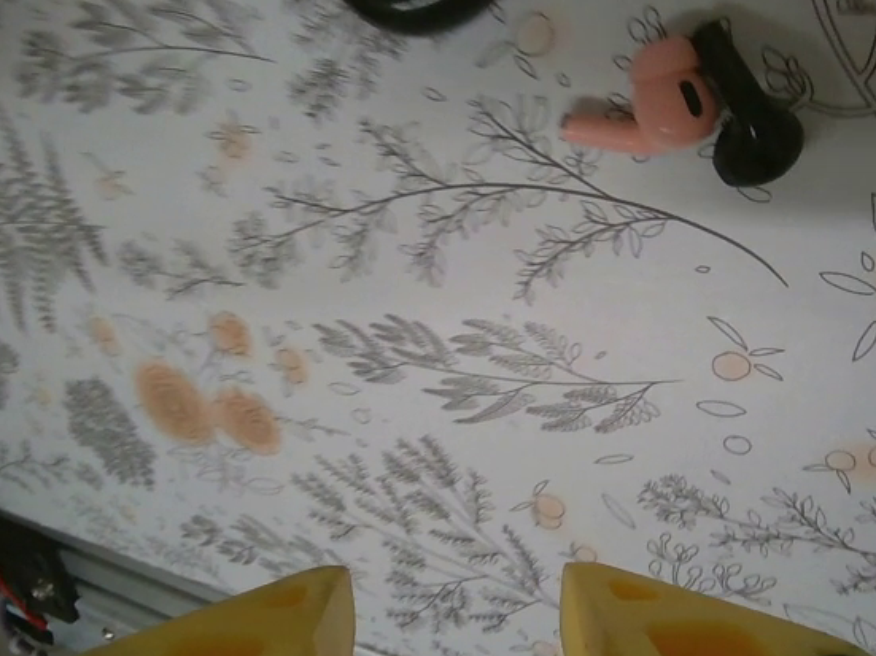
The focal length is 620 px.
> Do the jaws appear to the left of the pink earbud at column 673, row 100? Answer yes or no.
Yes.
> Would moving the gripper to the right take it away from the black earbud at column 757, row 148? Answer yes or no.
No.
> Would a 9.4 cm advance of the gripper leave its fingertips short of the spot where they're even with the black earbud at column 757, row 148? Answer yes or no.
No.
